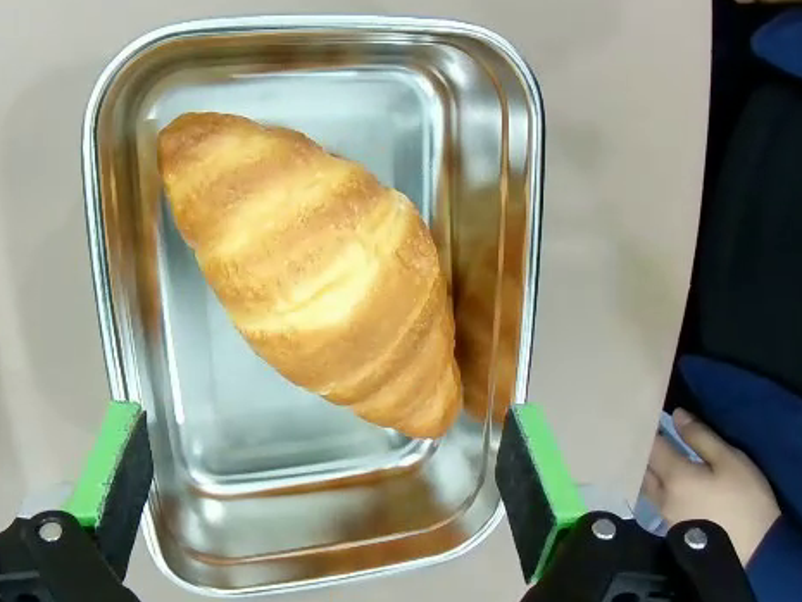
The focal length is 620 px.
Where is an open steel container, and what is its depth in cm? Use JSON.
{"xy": [118, 335], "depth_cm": 16.5}
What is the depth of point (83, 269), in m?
0.210
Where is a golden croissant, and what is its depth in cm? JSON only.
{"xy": [314, 271], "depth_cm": 17.7}
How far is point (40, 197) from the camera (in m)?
0.201
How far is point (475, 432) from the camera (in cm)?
22.0
